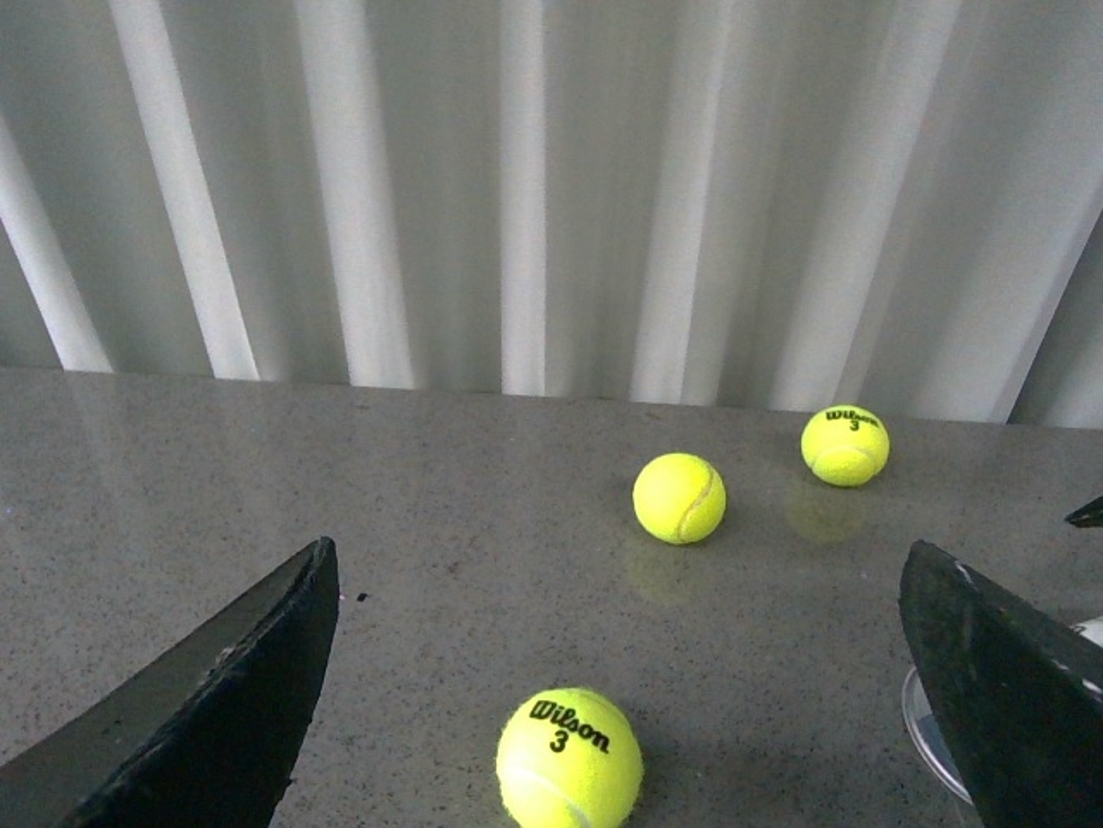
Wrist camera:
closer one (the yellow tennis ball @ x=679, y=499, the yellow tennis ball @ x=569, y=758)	yellow tennis ball @ x=569, y=758
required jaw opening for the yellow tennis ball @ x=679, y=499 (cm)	6.6
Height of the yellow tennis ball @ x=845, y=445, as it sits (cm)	5.7
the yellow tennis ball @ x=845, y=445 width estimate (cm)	6.6
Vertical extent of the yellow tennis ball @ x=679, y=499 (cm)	6.1
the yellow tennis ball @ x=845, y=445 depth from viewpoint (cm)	55.3
